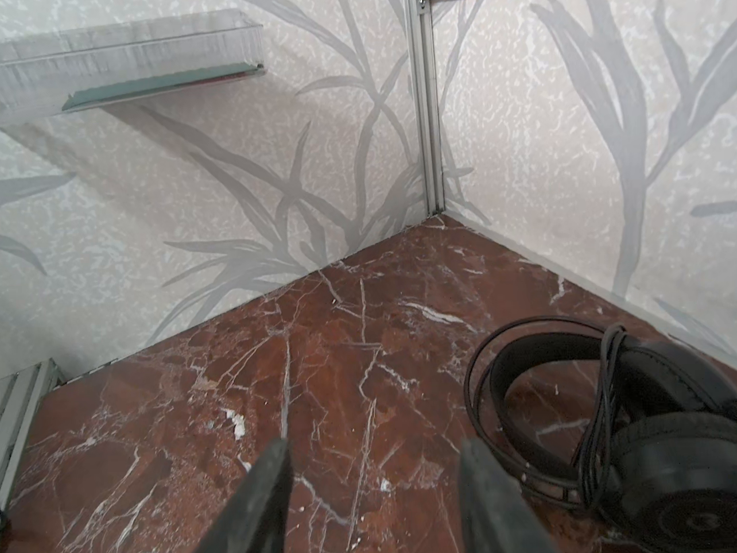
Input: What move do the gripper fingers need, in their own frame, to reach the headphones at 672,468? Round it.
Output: Right: 20 cm, down: 15 cm, forward: 10 cm.
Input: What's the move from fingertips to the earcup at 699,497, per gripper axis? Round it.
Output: Right: 21 cm, down: 16 cm, forward: 9 cm.
